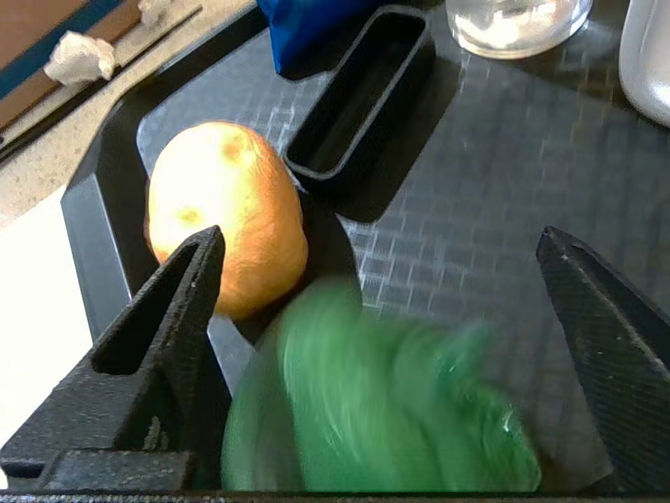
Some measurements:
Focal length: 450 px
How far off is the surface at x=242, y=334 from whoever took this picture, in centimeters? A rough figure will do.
Its depth is about 21 cm.

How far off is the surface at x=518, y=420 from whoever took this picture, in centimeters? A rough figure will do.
About 16 cm.

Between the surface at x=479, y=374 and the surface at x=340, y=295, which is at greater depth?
The surface at x=340, y=295, by depth.

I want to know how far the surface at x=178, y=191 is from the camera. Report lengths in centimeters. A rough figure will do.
Depth: 18 cm.

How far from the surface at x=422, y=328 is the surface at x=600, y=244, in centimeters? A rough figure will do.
Close to 8 cm.

